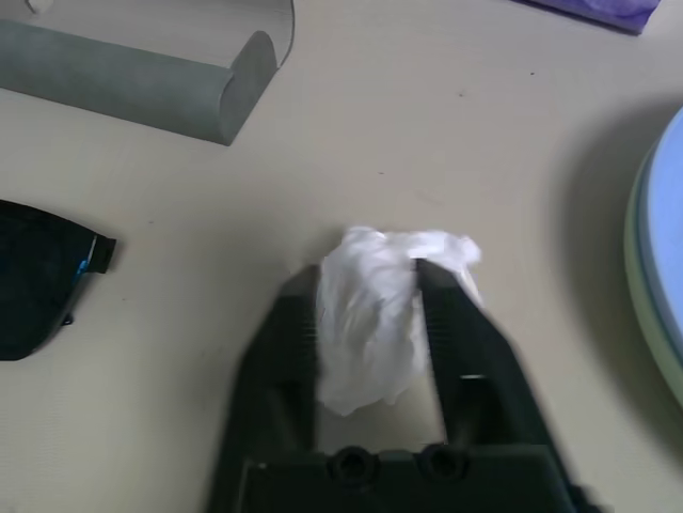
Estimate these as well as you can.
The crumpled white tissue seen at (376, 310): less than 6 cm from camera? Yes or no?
No

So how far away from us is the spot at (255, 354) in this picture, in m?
About 0.093 m

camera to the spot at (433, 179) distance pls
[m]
About 0.189 m

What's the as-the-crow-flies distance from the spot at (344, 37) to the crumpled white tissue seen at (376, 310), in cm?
About 16.9 cm

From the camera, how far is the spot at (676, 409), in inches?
About 5.8 in

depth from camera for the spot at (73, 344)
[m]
About 0.150 m

